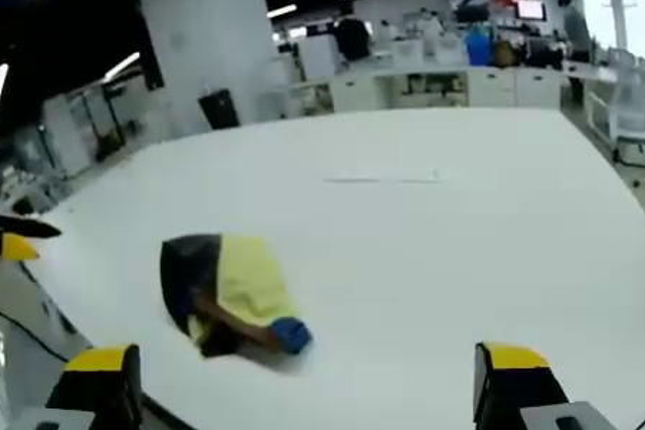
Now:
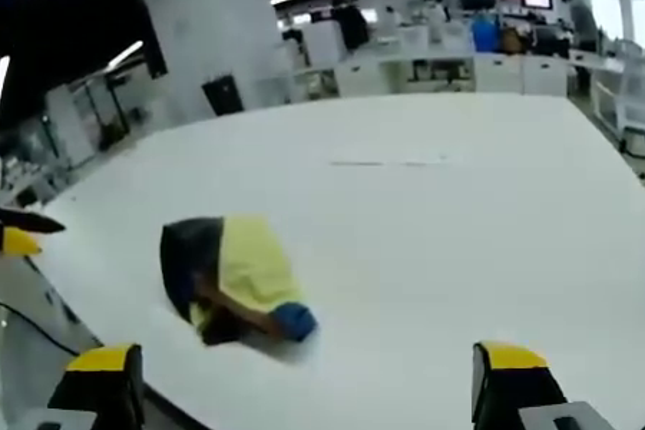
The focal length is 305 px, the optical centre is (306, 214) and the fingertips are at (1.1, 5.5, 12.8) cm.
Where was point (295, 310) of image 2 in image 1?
[291, 324]
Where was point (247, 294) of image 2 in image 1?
[244, 309]
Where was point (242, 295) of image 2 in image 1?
[240, 310]
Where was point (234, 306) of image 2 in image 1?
[232, 320]
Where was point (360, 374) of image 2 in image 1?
[355, 385]
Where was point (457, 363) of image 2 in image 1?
[453, 374]
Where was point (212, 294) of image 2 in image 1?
[211, 308]
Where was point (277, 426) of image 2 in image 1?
out of view
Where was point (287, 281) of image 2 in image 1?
[283, 297]
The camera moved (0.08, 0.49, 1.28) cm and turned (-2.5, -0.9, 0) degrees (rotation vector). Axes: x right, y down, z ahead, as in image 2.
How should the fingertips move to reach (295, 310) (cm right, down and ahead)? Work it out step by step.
Same point in image 1: (291, 324)
Lens distortion: small
Corrected for the turn = (291, 324) rotated by (2.5, 0.9, 0) degrees = (296, 309)
Disparity in x = 296 − 295 = 1 px, too small to triangulate
Estimated depth ≈ 32.5 cm
Right of the camera ≈ -1.2 cm
Down from the camera ≈ 10.5 cm
From the fingertips = (right, down, depth) − fingertips = (-1.2, 10.5, 32.5) − (1.1, 5.5, 12.8) = (-2.3, 5.0, 19.7) cm
Would closing now pinch that exact spot? no
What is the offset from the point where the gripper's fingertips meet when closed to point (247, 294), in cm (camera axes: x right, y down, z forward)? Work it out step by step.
Same point in image 1: (244, 309)
Lens distortion: small
Corrected for the turn = (244, 309) rotated by (2.5, 0.9, 0) degrees = (250, 294)
Disparity in x = 250 − 247 = 3 px, too small to triangulate
Estimated depth ≈ 36.4 cm
Right of the camera ≈ -7.3 cm
Down from the camera ≈ 9.9 cm
From the fingertips = (right, down, depth) − fingertips = (-7.3, 9.9, 36.4) − (1.1, 5.5, 12.8) = (-8.4, 4.4, 23.6) cm
Would closing now pinch that exact spot? no
